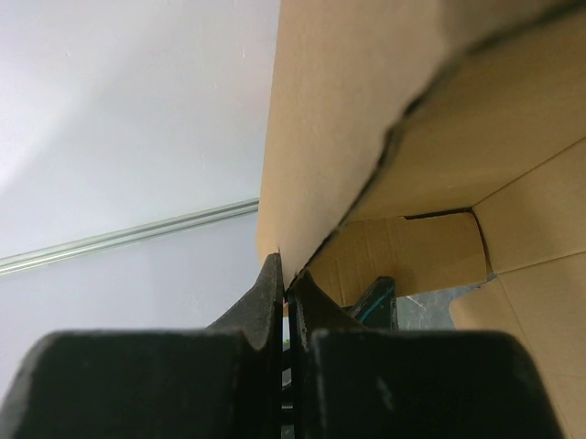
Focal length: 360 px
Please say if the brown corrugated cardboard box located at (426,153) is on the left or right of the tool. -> right
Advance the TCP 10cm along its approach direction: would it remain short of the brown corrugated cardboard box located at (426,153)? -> no
